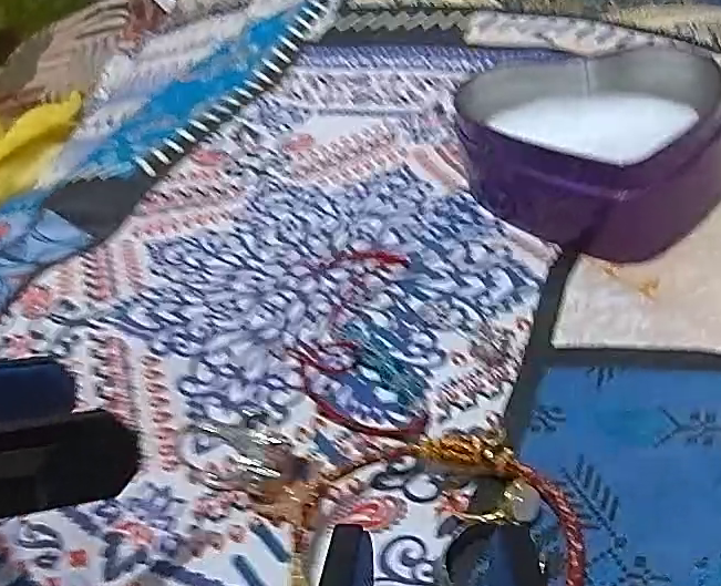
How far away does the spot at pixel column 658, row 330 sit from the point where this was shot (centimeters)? Approximately 16.4 centimeters.
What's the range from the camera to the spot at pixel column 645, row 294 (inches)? Its depth is about 7.0 inches.
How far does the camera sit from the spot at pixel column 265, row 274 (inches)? 9.2 inches, roughly.
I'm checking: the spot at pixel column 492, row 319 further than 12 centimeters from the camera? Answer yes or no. Yes.
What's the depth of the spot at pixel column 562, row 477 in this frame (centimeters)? It's about 14.2 centimeters away.
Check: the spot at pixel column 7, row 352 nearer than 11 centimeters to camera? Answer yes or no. No.
